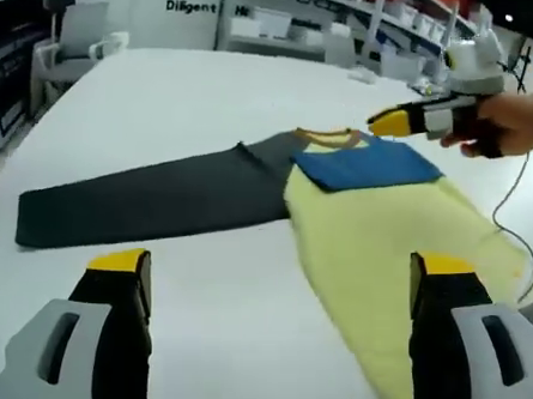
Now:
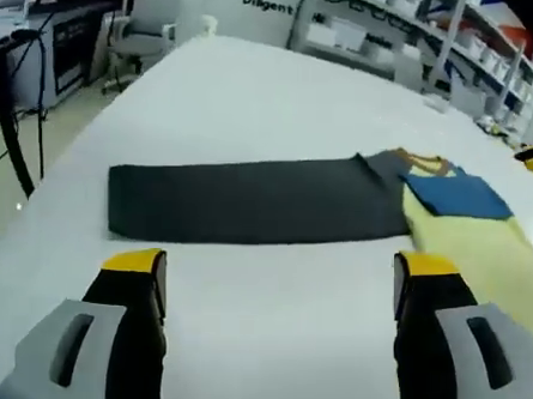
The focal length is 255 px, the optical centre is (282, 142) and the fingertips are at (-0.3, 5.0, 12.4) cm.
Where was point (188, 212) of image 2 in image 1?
[77, 221]
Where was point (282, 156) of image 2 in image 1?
[175, 155]
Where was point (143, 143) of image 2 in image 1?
[54, 166]
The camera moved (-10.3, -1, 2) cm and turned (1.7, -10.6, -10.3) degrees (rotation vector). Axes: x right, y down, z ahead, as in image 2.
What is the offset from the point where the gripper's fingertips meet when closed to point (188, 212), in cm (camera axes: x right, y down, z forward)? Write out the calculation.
In image 1: (77, 221)
Lens distortion: too large to triangulate
Depth by eye ≈ 20.5 cm
Right of the camera ≈ -8.2 cm
Down from the camera ≈ 6.1 cm
Offset = (right, down, depth) - fingertips = (-8.2, 6.1, 20.5) - (-0.3, 5.0, 12.4) = (-7.9, 1.1, 8.1) cm
Between the fingers? no
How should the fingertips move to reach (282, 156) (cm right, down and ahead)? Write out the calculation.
In image 1: (175, 155)
Lens distortion: too large to triangulate
Depth by eye ≈ 32.5 cm
Right of the camera = (x - centre x) × depth / focal length = (282 - 282) × 32.5 / 255 = 0.0 cm
Down from the camera = (y - centre y) × depth / focal length = (156 - 142) × 32.5 / 255 = 1.8 cm
Offset = (right, down, depth) - fingertips = (0.0, 1.8, 32.5) - (-0.3, 5.0, 12.4) = (0.3, -3.2, 20.1) cm
Between the fingers? no
